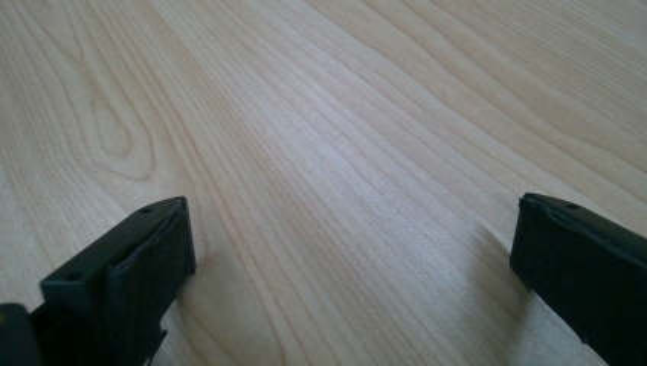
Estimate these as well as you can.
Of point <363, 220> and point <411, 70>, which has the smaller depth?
Point <363, 220>.
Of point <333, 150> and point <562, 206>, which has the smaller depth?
Point <562, 206>.
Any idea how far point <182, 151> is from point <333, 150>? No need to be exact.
52mm.
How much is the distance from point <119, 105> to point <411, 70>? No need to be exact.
112mm.
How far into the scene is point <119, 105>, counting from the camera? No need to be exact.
122mm.
